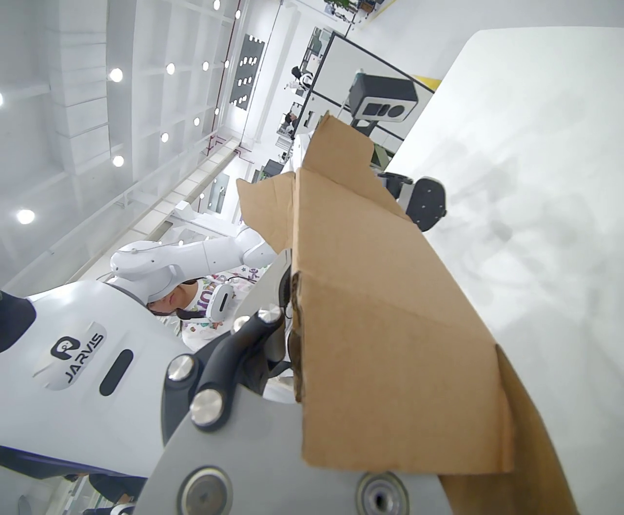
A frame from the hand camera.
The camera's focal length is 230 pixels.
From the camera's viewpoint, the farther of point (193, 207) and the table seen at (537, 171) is point (193, 207).
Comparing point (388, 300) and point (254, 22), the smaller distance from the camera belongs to point (388, 300).
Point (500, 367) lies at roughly 6.9 cm from the camera.
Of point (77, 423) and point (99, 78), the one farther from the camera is point (99, 78).
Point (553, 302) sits 18.7 cm from the camera.
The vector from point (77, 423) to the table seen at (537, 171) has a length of 64.5 cm.
